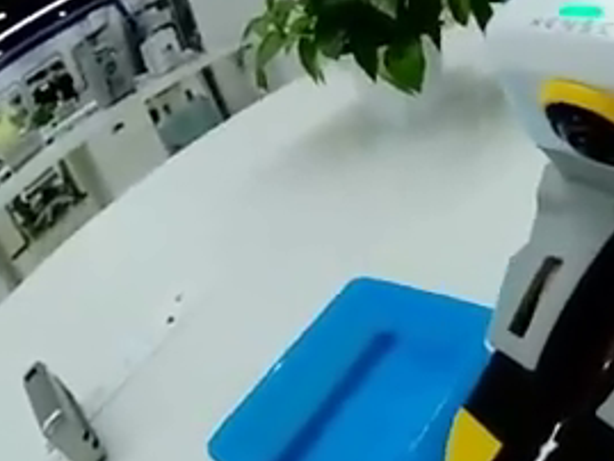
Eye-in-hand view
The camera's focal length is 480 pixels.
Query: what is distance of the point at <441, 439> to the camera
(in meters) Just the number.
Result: 0.241
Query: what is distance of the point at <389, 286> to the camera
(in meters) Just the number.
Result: 0.328
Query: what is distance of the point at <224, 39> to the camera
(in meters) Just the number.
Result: 3.254
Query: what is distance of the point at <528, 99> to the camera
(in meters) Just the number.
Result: 0.087
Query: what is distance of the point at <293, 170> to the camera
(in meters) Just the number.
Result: 0.704
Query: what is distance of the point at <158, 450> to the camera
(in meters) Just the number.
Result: 0.362
